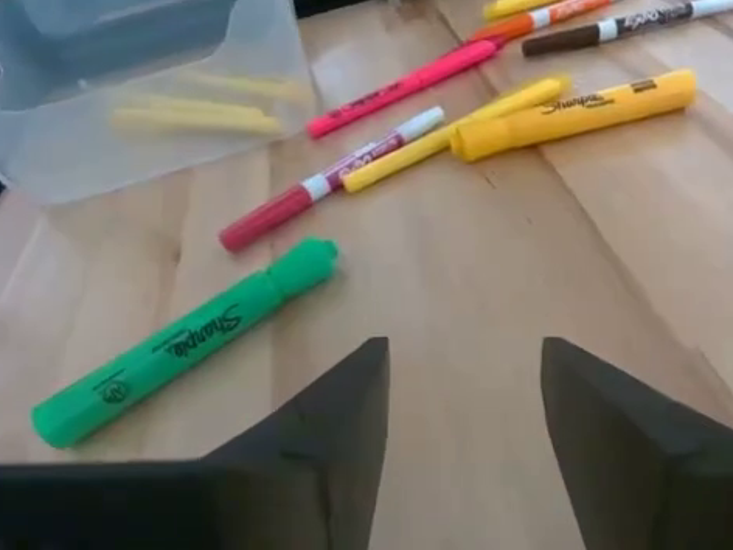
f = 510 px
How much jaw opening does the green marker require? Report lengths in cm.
1.8
